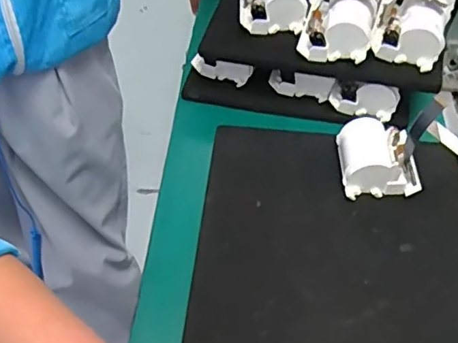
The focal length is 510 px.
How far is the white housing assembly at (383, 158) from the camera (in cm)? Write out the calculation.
Opposite edges: (338, 158), (413, 158)
True size ≈ 7.4 cm
Apparent size = 413 − 338 = 75 px
Depth = focal length × true size / apparent size = 510 × 7.4 / 75 = 50.3 cm
